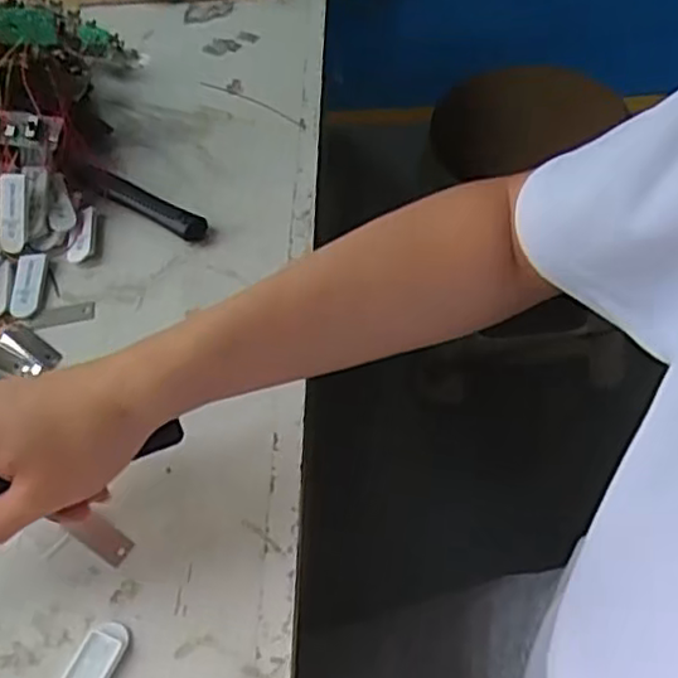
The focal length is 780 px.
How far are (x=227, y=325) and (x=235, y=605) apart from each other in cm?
14.4

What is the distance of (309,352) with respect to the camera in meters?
0.407

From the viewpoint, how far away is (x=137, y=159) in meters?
0.637

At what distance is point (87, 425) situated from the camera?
0.355 meters

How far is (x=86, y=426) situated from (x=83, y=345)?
0.176 m

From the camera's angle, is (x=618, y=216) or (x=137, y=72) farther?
(x=137, y=72)

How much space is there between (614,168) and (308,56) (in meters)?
0.482

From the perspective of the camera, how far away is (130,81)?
729 millimetres

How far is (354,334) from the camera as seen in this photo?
1.359 ft

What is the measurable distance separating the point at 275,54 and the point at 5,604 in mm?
546

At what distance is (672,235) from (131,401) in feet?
0.802

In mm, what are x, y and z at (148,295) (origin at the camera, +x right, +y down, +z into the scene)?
(-135, -31, 538)

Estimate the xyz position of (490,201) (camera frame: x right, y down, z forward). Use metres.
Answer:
(0.082, -0.075, 0.427)

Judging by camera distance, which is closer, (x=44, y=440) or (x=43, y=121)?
(x=44, y=440)

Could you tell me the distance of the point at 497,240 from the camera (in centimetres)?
42.4

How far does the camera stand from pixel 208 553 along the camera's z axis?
418 mm

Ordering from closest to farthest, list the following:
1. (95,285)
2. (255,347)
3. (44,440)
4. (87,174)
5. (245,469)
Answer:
1. (44,440)
2. (255,347)
3. (245,469)
4. (95,285)
5. (87,174)

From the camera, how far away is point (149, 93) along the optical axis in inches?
28.00

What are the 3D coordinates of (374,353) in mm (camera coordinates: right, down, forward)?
(19, 8, 431)

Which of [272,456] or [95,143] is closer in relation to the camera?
[272,456]

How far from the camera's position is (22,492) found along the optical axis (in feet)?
1.156

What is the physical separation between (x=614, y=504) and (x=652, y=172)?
152mm

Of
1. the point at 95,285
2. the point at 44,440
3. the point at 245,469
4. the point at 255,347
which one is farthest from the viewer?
the point at 95,285
